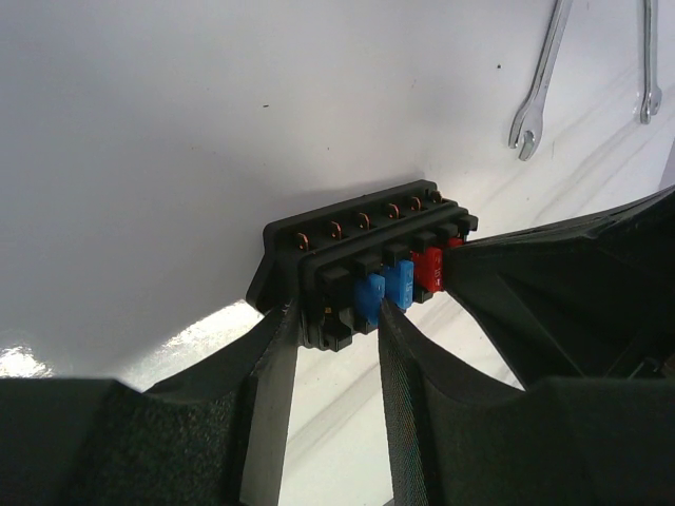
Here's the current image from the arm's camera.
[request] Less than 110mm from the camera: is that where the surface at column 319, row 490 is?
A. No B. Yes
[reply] A. No
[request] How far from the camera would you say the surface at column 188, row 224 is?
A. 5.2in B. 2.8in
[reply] A. 5.2in
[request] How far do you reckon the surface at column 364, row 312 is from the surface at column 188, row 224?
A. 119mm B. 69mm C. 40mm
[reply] B. 69mm
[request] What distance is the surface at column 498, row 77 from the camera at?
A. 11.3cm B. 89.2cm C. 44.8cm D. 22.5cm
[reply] D. 22.5cm
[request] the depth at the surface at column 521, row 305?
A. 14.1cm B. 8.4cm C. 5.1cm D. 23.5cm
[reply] A. 14.1cm
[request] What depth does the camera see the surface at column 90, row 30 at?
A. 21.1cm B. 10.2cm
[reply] B. 10.2cm
